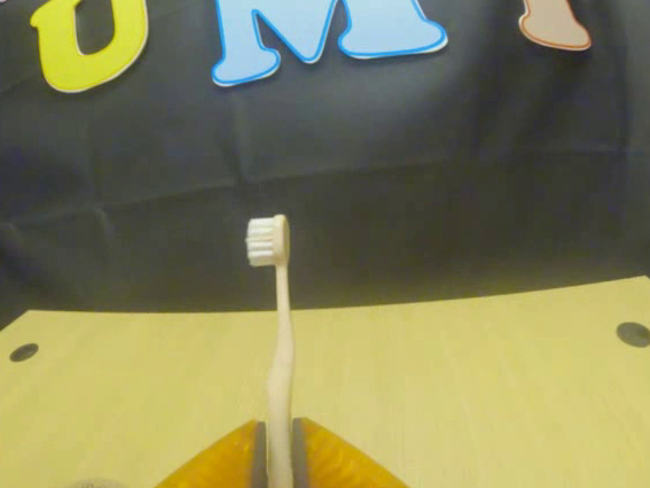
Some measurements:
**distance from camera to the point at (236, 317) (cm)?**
Close to 46.1 cm.

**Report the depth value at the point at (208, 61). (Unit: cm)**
Around 49.1 cm.

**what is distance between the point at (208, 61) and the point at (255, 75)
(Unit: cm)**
Roughly 8.2 cm in a straight line.

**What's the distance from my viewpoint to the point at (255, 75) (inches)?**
Close to 19.2 in.

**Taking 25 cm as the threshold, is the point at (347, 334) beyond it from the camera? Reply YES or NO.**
YES

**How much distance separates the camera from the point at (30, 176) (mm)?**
Somewhere near 606 mm.

